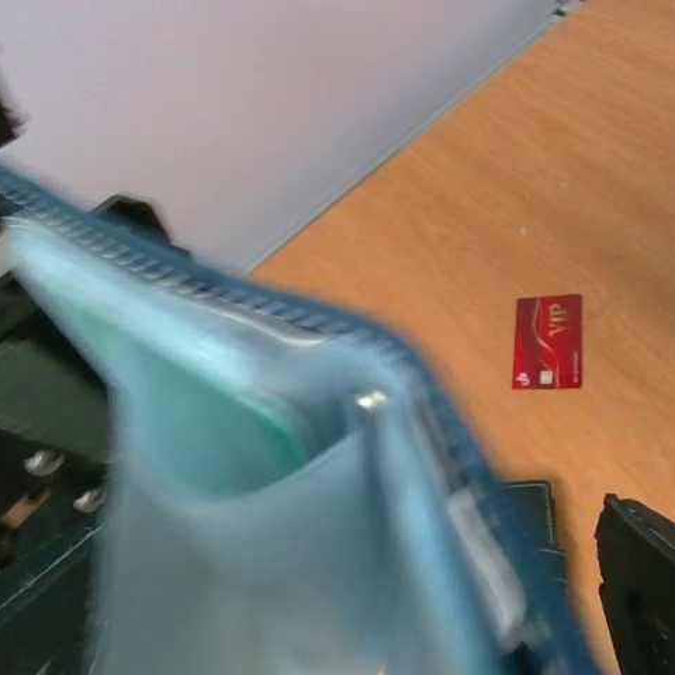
**Tell me how far into the scene the red card near column 550, row 322 sits, measured from the camera. Measure in centimetres.**
45.4 centimeters.

**need width of the red card near column 550, row 322
Measure in centimetres.**
5.1 centimeters.

